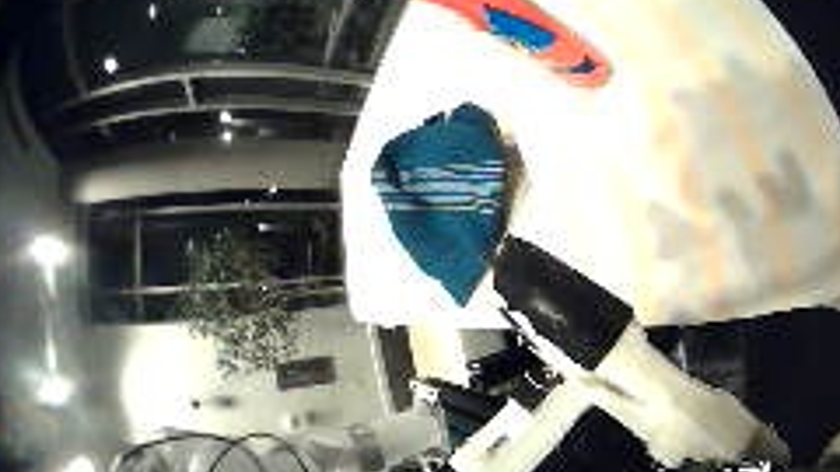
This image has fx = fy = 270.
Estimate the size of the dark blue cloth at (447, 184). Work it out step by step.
True span ≈ 23.0 cm
Edges: (421, 127), (485, 267)
Apparent span = √((485 − 421)² + (267 − 127)²) = 154 px
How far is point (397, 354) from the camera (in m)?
2.91
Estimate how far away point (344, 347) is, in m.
2.87
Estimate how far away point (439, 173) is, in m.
0.36
